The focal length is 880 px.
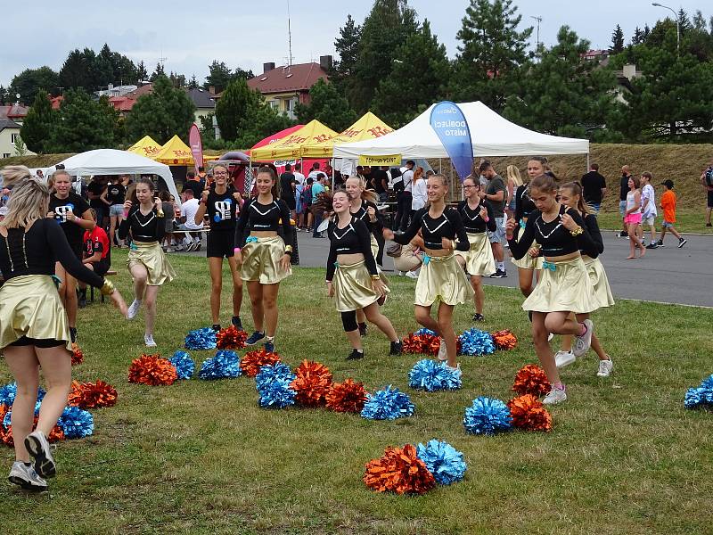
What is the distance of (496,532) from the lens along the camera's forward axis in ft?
14.8

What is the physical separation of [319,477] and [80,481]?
151 centimetres

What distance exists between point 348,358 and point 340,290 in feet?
2.52

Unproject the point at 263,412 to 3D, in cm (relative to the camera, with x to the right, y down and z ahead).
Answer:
(-76, 119, 726)

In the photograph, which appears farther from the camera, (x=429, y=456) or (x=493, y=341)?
(x=493, y=341)

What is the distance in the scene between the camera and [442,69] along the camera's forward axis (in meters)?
50.4

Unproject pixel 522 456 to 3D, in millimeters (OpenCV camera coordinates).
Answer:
(1085, 1231, 5777)

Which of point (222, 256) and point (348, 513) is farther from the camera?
point (222, 256)

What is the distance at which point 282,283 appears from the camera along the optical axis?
15.7 metres

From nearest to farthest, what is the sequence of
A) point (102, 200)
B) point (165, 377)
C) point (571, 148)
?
point (165, 377) < point (102, 200) < point (571, 148)

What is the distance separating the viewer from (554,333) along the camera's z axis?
23.9 ft

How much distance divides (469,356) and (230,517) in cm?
486

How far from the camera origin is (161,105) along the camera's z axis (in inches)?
2788

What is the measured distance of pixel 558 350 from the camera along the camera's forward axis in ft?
30.8

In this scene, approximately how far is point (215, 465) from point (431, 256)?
11.2ft

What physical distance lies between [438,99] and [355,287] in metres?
43.4

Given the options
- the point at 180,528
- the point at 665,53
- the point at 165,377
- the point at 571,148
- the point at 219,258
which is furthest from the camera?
the point at 665,53

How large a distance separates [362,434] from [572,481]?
1731 millimetres

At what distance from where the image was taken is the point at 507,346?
381 inches

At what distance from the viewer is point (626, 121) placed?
126 ft

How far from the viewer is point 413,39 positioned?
5669cm

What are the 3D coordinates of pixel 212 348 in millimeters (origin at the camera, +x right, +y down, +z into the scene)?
(-1657, 929, 10188)
